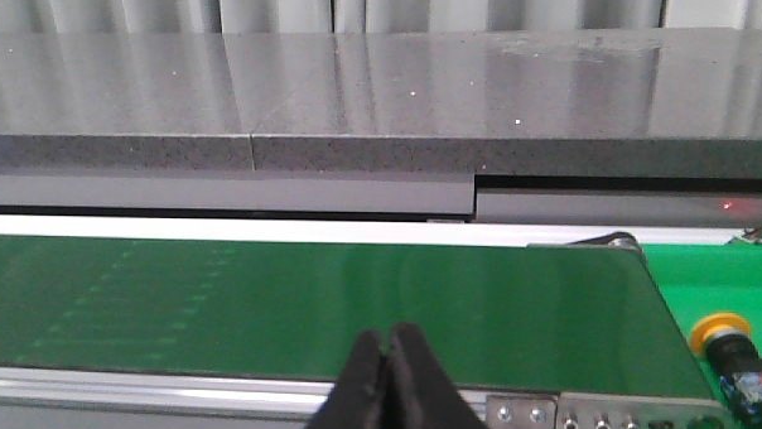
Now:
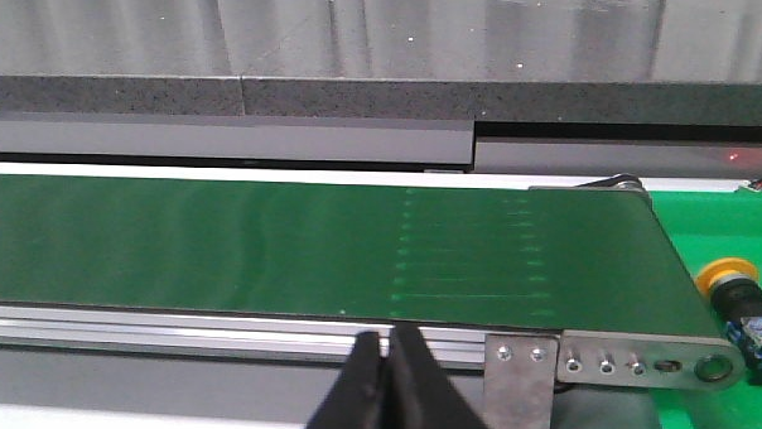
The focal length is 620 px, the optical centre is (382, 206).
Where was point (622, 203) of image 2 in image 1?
[616, 261]
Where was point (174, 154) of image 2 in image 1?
[185, 207]
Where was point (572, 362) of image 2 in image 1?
[569, 423]
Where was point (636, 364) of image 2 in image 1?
[631, 424]
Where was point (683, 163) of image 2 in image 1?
[678, 213]
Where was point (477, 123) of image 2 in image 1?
[477, 176]
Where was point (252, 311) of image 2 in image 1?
[263, 373]
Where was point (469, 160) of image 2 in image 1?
[471, 210]
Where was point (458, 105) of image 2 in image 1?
[459, 160]
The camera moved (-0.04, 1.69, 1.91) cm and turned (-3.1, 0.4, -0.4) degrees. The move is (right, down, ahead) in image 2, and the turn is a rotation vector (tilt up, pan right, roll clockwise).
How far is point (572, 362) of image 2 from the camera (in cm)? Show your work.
In image 1: (569, 423)
Lens distortion: small
Corrected for the turn = (569, 423) rotated by (3.1, -0.4, 0.4) degrees = (560, 387)
Parallax in y = 387 - 362 = 25 px
Pixels from centre = 387 - 206 = 181 px
Depth = (focal length * move down - pixels from centre * move ahead) / parallax = (620 * 1.69 - 181 * 1.91) / 25 = (1047.8 - 345.71) / 25 = 702.09 / 25 = 28.1 cm
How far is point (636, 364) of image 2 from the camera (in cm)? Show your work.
In image 1: (631, 424)
Lens distortion: small
Corrected for the turn = (631, 424) rotated by (3.1, -0.4, 0.4) degrees = (620, 388)
Parallax in y = 388 - 364 = 24 px
Pixels from centre = 388 - 206 = 182 px
Depth = (focal length * move down - pixels from centre * move ahead) / parallax = (620 * 1.69 - 182 * 1.91) / 24 = (1047.8 - 347.62) / 24 = 700.18 / 24 = 29.2 cm
